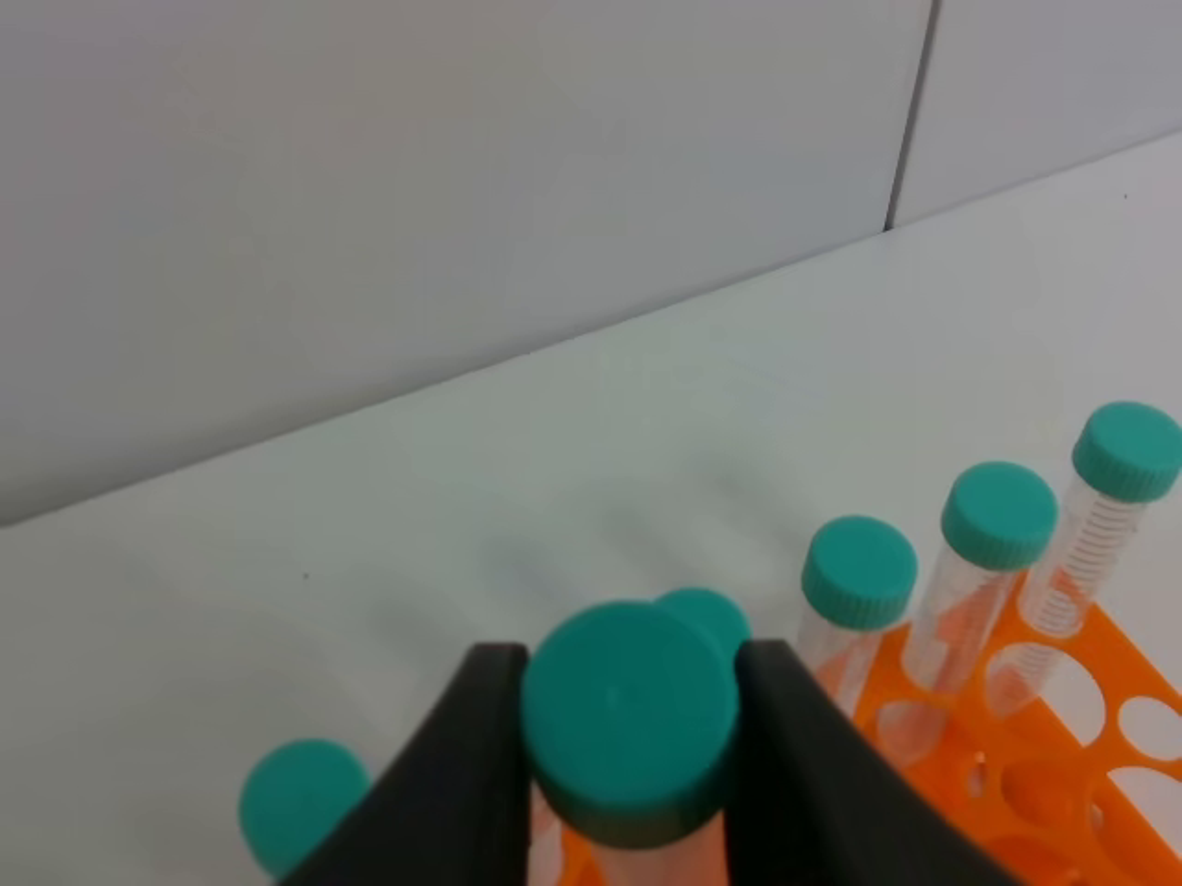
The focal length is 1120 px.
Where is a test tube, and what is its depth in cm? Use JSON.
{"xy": [628, 726], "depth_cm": 9.9}
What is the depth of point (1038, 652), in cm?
27.7
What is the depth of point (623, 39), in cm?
30.7
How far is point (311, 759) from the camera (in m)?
0.184
